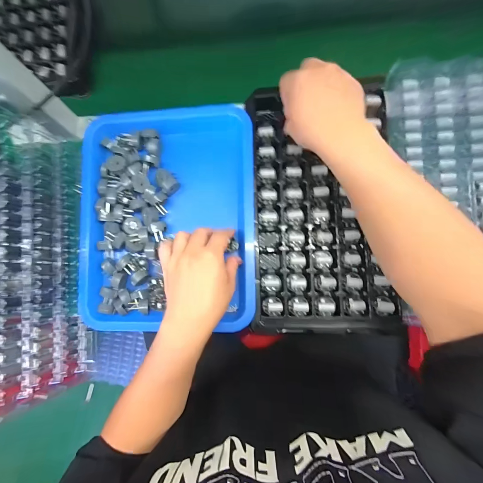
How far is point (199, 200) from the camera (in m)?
0.386
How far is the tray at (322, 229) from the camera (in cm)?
38.8
